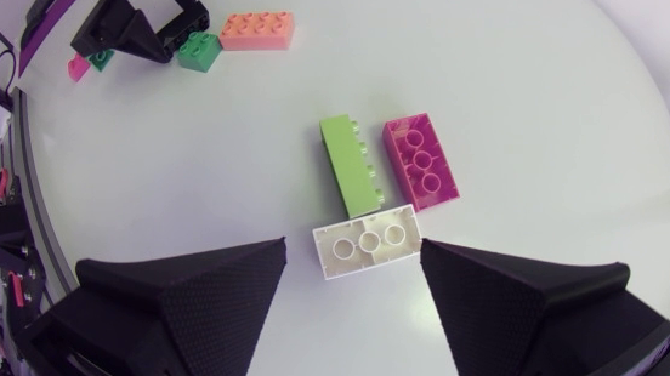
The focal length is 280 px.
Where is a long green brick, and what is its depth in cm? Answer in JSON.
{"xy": [351, 163], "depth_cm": 16.4}
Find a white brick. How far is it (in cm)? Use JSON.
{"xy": [369, 243], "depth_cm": 16.3}
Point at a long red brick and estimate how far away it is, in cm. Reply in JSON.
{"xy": [420, 161], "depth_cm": 18.3}
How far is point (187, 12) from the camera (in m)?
0.197
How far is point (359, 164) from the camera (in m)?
0.164
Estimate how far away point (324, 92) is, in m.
0.210
